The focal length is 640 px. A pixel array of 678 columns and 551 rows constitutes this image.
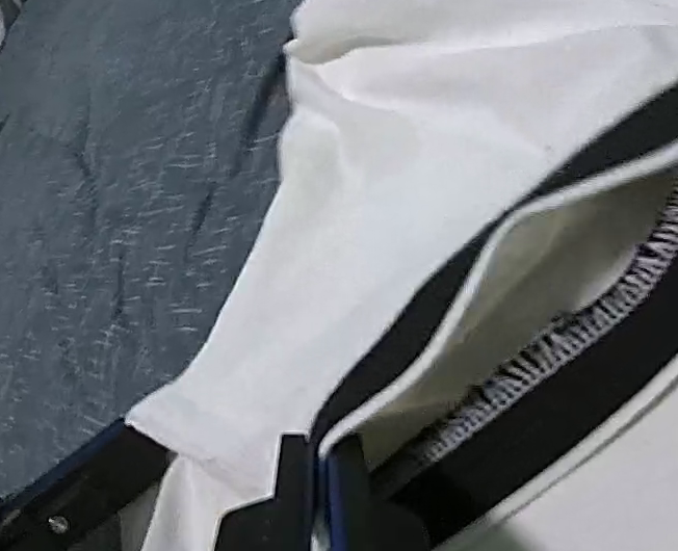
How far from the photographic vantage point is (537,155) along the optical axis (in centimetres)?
13.6

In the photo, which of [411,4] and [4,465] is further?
[4,465]

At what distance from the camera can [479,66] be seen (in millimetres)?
152

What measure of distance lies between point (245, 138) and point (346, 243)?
9.6 cm

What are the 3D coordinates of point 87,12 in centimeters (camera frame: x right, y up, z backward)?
(-25.4, 27.1, -58.2)

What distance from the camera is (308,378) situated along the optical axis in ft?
0.502

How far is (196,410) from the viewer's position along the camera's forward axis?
16.9 cm

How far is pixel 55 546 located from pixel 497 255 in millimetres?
138

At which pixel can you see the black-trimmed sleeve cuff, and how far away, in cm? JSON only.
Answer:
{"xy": [677, 286], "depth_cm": 10.5}

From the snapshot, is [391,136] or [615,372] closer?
[615,372]

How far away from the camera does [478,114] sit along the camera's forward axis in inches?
5.94

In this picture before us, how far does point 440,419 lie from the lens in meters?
0.122

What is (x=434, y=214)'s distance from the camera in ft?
0.489

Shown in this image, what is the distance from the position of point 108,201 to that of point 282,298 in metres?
0.184

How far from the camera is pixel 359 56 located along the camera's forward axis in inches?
7.24

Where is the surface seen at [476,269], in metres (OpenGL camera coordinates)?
(0.023, 0.001, -0.106)

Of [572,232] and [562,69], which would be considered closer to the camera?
[572,232]

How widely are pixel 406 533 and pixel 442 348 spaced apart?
33 millimetres
